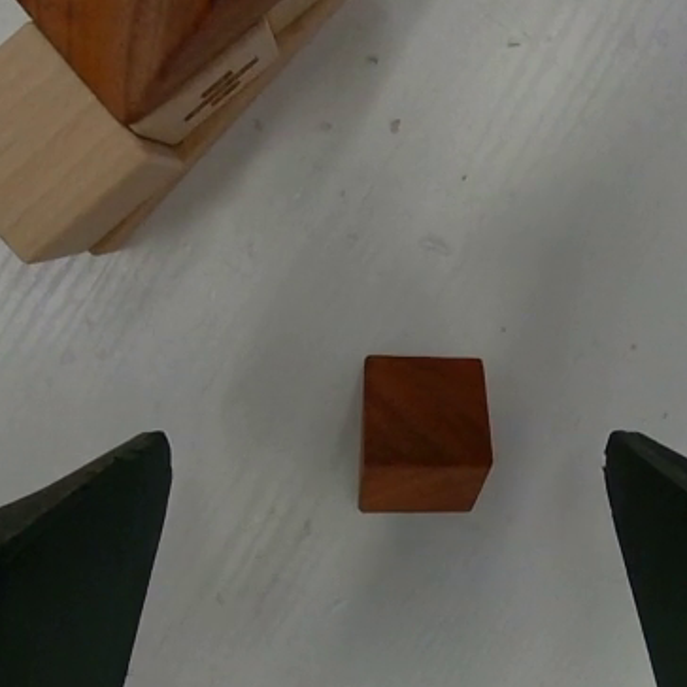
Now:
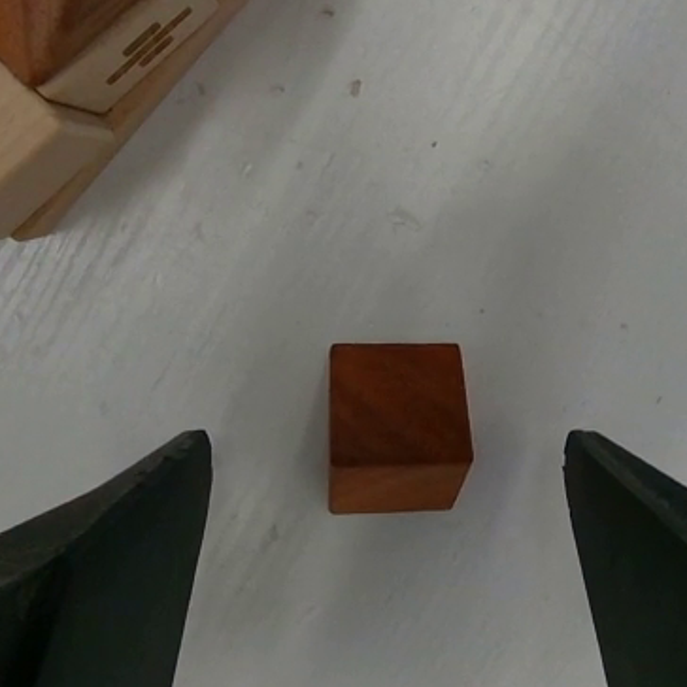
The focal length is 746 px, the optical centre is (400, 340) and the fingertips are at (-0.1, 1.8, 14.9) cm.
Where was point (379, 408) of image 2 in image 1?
[409, 415]
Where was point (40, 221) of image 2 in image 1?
[114, 238]
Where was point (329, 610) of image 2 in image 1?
[355, 602]
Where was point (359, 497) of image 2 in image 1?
[387, 496]
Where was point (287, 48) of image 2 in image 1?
[336, 90]
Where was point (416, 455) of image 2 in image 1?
[440, 459]
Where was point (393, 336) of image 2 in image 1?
[422, 350]
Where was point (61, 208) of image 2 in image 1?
[131, 227]
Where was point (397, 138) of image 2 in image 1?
[431, 171]
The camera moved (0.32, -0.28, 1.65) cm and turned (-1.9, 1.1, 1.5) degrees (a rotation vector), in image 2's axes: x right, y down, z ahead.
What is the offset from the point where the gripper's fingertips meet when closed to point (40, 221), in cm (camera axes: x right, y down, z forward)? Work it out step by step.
In image 1: (114, 238)
Lens distortion: small
Without the rotation = (114, 238) rotated by (1.9, -1.1, -1.5) degrees = (93, 220)
Shift in x = 93 - 40 = 53 px
Pixels from centre = 93 - 400 = -307 px
Depth = (focal length * move right - pixels from centre * move ahead) / shift = (746 * 0.32 - (-307) * 1.65) / 53 = (238.72 - (-506.55)) / 53 = 745.27 / 53 = 14.1 cm
Right of the camera = (x - centre x) * depth / focal length = (40 - 400) * 14.1 / 746 = -6.8 cm
Down from the camera = (y - centre y) * depth / focal length = (221 - 340) * 14.1 / 746 = -2.2 cm
From the fingertips = (right, down, depth) - fingertips = (-6.8, -2.2, 14.1) - (-0.1, 1.8, 14.9) = (-6.7, -4.0, -0.8) cm
If I closed now, would that point be between the fingertips? no
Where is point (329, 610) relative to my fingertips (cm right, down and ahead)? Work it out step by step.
In image 1: (355, 602)
Lens distortion: small
Without the rotation = (355, 602) rotated by (1.9, -1.1, -1.5) degrees = (348, 576)
Shift in y = 576 - 610 = -34 px
Pixels from centre = 576 - 340 = 236 px
Depth = (focal length * move down - pixels from centre * move ahead) / shift = (746 * (-0.28) - 236 * 1.65) / (-34) = (-208.88 - 389.4) / (-34) = -598.28 / (-34) = 17.6 cm
Right of the camera = (x - centre x) * depth / focal length = (329 - 400) * 17.6 / 746 = -1.7 cm
Down from the camera = (y - centre y) * depth / focal length = (610 - 340) * 17.6 / 746 = 6.4 cm
From the fingertips = (right, down, depth) - fingertips = (-1.7, 6.4, 17.6) - (-0.1, 1.8, 14.9) = (-1.6, 4.6, 2.7) cm
If I closed now, would that point be between the fingertips? no
